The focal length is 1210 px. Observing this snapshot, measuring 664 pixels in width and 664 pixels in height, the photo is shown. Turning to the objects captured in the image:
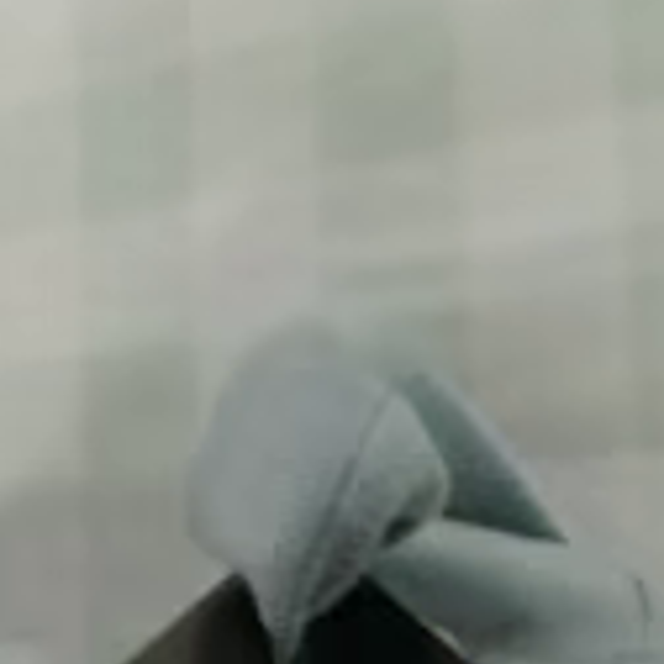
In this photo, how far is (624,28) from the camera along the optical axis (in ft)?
0.904

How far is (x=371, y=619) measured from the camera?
0.162m

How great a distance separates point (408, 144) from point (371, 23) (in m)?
0.034

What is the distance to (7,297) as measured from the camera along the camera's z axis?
349 mm

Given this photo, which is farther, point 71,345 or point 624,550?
point 71,345

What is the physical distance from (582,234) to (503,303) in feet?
0.077

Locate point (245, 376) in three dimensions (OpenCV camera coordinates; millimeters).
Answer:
(-22, 11, 309)

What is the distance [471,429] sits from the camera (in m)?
0.279

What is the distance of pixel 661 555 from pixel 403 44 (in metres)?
0.136

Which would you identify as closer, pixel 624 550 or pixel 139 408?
pixel 624 550

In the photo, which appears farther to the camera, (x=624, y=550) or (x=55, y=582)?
(x=55, y=582)

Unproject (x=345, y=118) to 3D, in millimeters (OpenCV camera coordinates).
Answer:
(3, -54, 306)

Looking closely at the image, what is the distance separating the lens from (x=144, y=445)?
321mm

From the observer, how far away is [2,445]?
344 mm

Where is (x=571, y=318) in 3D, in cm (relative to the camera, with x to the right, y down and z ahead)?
(5.3, -0.3, 27.3)

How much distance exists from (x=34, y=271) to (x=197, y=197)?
2.29 inches

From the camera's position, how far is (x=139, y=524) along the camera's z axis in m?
0.318

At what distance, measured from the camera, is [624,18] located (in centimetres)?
27.6

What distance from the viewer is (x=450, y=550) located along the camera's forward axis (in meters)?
0.267

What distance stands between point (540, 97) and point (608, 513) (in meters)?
0.096

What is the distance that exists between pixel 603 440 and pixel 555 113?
0.076 meters
